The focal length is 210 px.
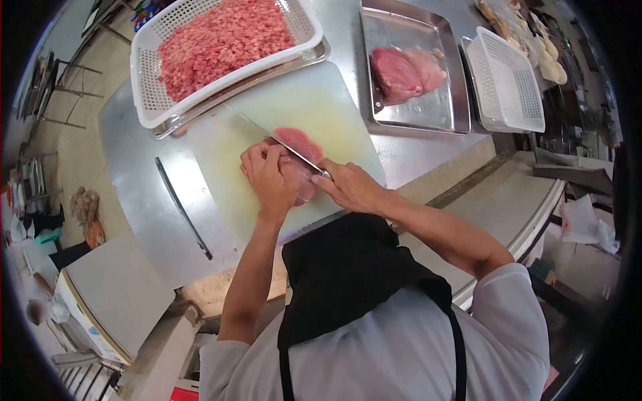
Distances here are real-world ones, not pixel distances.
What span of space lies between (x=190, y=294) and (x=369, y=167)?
183.2cm

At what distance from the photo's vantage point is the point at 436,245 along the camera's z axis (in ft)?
0.92

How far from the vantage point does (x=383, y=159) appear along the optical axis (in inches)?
19.31

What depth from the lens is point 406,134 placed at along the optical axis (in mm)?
484

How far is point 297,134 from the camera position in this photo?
426mm

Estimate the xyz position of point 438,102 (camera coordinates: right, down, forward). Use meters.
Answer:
(0.360, -0.265, 0.471)

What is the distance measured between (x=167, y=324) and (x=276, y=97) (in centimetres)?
169.2

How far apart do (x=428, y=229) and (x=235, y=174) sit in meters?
0.42

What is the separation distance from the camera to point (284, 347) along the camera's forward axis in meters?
0.18

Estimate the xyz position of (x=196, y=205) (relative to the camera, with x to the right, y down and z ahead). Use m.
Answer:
(-0.310, 0.030, 0.476)

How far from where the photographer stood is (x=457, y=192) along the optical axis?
1261 mm

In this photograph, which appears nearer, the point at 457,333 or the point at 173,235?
the point at 457,333

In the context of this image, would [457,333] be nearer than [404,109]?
Yes

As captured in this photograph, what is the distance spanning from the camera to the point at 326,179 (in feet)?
1.19

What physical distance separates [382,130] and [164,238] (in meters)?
0.67

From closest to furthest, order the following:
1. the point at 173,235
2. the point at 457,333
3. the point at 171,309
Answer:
the point at 457,333
the point at 173,235
the point at 171,309

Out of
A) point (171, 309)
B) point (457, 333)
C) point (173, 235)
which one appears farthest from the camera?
point (171, 309)

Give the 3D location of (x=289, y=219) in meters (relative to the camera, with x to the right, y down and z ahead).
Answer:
(-0.058, 0.061, 0.490)

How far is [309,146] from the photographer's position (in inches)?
17.03

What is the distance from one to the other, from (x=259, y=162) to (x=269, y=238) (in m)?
0.14

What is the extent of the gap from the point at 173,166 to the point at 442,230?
1.997 ft

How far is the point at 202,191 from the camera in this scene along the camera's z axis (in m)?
0.46
